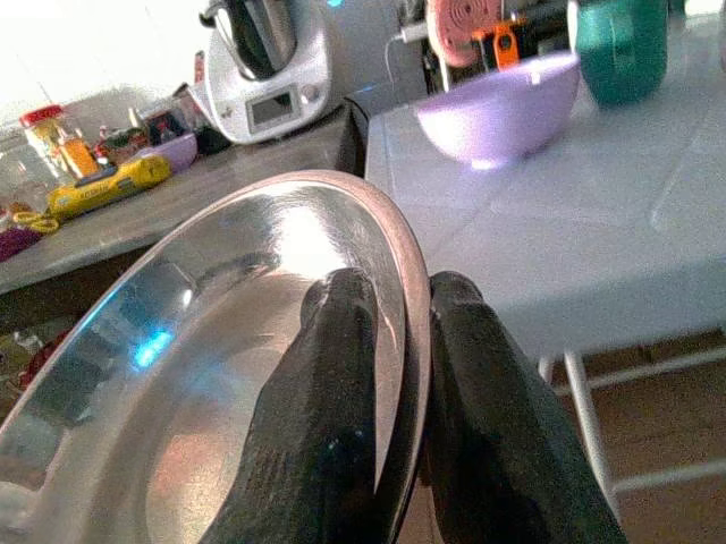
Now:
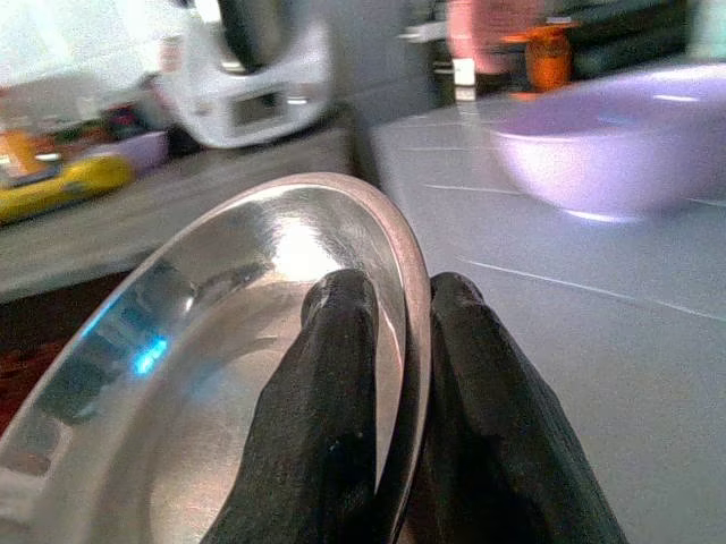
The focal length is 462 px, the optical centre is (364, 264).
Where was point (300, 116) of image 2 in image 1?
[307, 112]
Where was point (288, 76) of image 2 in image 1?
[296, 79]
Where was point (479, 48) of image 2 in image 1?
[446, 45]
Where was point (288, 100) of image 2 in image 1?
[297, 99]
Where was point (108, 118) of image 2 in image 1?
[149, 125]
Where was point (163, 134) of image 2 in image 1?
[194, 135]
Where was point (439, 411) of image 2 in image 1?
on the gripper
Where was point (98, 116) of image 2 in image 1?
[141, 123]
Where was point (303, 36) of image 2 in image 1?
[308, 44]
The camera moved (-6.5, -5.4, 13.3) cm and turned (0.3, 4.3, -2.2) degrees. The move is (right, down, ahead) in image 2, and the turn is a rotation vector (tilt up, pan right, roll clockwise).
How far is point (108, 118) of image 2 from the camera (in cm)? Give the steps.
Match in image 1: (149, 125)
Lens distortion: small
With the camera's turn undone = (149, 125) rotated by (-0.3, -4.3, 2.2) degrees = (111, 113)
Disparity in y = 113 - 118 = -5 px, too small to triangulate
Depth ~ 98.6 cm
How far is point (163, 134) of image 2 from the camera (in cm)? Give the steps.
Match in image 1: (194, 135)
Lens distortion: small
With the camera's turn undone = (194, 135) rotated by (-0.3, -4.3, 2.2) degrees = (159, 126)
Disparity in y = 126 - 134 = -8 px, too small to triangulate
Depth ~ 95.2 cm
